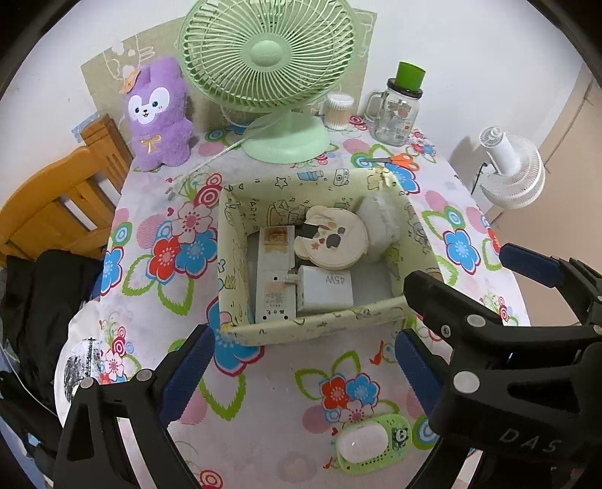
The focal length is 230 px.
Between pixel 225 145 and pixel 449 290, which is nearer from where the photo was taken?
pixel 449 290

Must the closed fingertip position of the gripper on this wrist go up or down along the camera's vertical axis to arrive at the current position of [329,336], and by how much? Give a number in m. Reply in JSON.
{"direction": "down", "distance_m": 0.051}

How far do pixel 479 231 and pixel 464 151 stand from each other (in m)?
0.567

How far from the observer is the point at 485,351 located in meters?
0.050

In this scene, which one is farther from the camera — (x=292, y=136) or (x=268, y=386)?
(x=292, y=136)

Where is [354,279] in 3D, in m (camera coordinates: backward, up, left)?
(-0.281, -0.021, -0.064)

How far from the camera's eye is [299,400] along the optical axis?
223 millimetres

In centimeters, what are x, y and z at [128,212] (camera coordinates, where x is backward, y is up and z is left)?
(-32.5, 9.1, 31.8)

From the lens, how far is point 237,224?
24.3 centimetres

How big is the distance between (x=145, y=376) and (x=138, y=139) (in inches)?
16.99

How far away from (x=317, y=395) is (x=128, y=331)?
26.1cm

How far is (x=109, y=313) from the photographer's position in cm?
24.7

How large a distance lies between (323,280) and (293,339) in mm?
68

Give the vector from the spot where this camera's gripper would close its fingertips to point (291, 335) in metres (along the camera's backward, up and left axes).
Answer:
(-0.058, -0.027, 0.009)

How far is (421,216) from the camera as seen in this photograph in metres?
0.343

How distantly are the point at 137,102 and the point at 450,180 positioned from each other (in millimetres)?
634

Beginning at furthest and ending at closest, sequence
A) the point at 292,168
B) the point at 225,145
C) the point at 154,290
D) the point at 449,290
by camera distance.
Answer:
the point at 225,145 > the point at 292,168 > the point at 154,290 > the point at 449,290

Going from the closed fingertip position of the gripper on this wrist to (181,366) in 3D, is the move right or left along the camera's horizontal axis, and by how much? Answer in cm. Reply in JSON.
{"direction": "left", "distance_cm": 4.9}

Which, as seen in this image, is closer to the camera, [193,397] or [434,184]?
[193,397]

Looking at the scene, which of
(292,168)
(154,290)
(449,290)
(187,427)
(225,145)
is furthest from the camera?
(225,145)

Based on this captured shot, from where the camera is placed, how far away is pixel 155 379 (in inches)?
2.60

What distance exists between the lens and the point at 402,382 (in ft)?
0.762

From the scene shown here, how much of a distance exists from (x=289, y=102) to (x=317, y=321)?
28.6cm

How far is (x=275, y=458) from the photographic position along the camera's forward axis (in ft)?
0.622

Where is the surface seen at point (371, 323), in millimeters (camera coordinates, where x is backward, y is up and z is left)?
(-204, -57, -63)

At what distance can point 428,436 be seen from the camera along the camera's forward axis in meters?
0.199

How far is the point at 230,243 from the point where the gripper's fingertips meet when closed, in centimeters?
11.2
